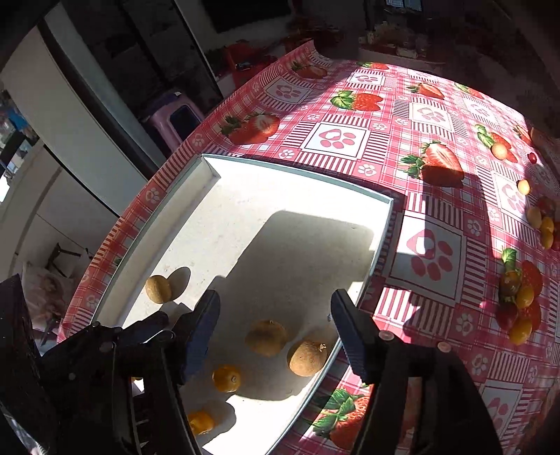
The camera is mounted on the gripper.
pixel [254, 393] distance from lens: 0.13 m.
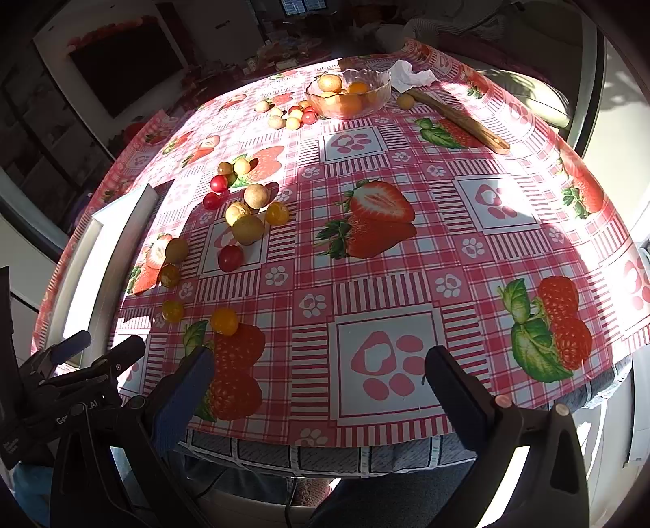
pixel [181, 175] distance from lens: 0.34 m.
